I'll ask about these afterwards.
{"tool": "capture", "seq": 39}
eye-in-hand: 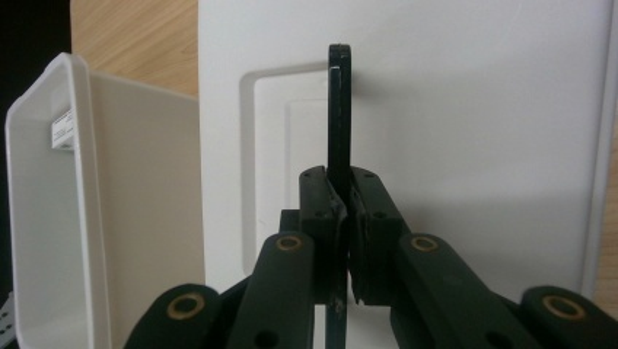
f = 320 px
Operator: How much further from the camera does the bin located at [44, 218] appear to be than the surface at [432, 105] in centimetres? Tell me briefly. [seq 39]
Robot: Around 17.9 cm, I think.
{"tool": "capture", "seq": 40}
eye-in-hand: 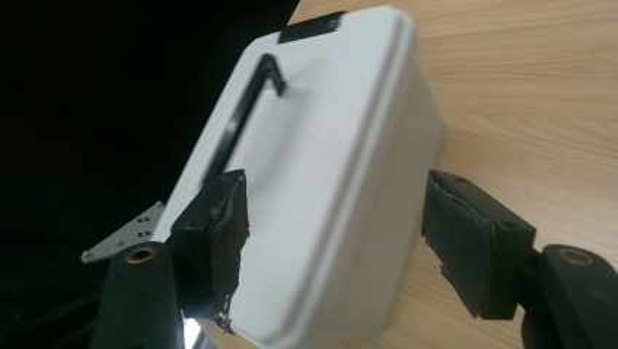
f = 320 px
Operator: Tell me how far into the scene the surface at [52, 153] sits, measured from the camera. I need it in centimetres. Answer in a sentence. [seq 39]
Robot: It's about 34.9 cm away.
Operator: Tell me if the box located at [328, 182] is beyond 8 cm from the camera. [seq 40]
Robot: Yes.
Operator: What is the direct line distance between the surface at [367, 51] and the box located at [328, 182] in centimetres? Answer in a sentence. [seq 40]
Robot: That's roughly 10.0 cm.
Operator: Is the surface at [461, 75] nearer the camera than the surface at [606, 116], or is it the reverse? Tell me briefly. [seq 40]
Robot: the surface at [606, 116]
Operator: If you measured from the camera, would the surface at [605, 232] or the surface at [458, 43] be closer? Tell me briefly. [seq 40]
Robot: Closer: the surface at [605, 232]
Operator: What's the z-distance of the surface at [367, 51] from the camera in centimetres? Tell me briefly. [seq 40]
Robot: 22.1 cm from the camera.
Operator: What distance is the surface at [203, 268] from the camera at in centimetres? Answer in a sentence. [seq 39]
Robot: It's roughly 29.6 cm from the lens.
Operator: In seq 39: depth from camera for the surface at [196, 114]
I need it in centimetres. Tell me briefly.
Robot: 32.1 cm or so.
